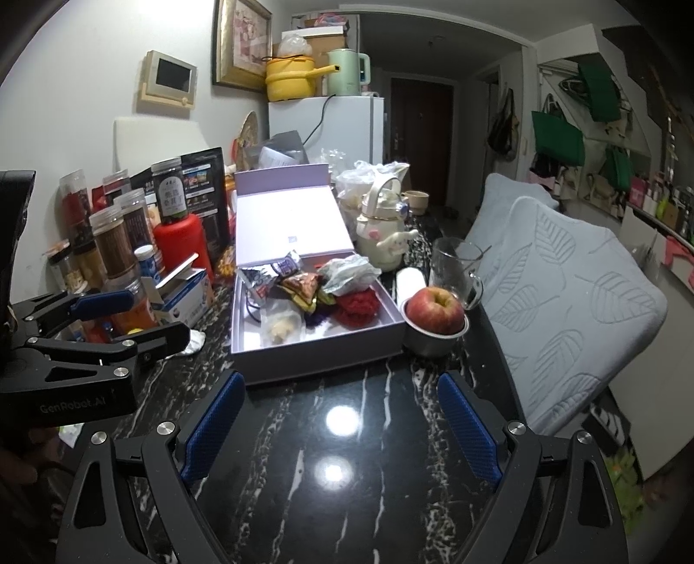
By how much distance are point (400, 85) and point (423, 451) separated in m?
4.110

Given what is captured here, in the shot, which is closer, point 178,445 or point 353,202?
point 178,445

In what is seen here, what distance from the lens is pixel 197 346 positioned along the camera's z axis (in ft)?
1.161

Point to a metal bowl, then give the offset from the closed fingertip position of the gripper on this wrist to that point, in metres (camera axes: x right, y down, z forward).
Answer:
(430,342), offset (0.110, 0.022, 0.189)

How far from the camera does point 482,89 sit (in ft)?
6.966

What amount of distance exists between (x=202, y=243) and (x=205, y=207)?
101 millimetres

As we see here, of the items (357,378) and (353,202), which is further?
(353,202)

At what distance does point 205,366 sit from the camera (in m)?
0.335

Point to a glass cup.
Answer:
[455, 269]

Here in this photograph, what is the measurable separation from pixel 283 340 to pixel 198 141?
0.687 metres

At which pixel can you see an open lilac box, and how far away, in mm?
(321,355), 320 mm

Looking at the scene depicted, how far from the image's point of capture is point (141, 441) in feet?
0.210

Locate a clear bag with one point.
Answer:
(279, 325)

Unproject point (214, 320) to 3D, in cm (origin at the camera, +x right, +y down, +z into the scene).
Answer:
(-21.6, 4.2, 42.0)

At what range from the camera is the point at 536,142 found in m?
1.227

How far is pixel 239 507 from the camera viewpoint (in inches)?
7.22

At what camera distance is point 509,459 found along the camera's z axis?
0.205ft

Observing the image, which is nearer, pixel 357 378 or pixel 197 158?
pixel 357 378

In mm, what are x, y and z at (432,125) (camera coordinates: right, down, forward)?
(1285, -2413, 3058)

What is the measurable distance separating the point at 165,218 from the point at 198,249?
0.296ft

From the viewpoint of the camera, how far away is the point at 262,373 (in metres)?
0.310

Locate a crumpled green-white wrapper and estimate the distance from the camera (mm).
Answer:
[347, 269], 380 mm
